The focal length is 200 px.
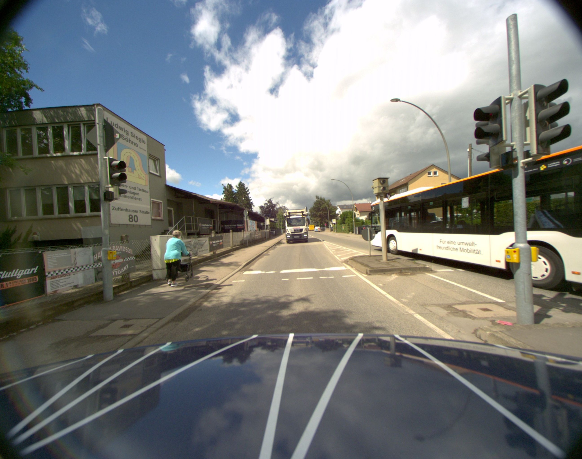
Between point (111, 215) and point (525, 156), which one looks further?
point (111, 215)

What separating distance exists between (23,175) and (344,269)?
16.9 meters

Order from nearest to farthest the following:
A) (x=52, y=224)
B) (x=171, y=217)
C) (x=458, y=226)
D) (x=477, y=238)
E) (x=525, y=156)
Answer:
(x=525, y=156)
(x=477, y=238)
(x=458, y=226)
(x=52, y=224)
(x=171, y=217)

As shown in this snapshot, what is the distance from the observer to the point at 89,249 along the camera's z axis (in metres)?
10.7

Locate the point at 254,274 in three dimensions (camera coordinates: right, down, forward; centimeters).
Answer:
(-144, 164, 788)

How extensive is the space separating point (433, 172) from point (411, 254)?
3953 centimetres

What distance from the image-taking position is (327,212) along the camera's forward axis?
6898 centimetres

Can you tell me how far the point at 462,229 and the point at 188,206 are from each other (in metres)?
19.5

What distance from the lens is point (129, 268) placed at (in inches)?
218

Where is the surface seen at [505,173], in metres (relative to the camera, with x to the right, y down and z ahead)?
(2.82, -0.78, 2.71)

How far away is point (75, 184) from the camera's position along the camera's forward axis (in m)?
10.7

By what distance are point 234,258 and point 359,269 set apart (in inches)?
298

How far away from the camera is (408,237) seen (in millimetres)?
8853

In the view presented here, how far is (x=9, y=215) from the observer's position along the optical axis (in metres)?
10.9

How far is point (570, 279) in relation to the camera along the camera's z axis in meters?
3.83

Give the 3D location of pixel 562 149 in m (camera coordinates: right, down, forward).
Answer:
(3.09, -0.94, 2.34)

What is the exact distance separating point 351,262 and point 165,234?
527 inches

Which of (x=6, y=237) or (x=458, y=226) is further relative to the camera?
(x=6, y=237)

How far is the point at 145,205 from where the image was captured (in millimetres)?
13388

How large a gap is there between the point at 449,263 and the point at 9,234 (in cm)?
2069

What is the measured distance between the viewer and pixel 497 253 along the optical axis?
17.0ft

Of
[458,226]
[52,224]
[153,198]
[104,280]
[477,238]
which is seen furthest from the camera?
[153,198]

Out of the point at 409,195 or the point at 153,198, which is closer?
the point at 409,195
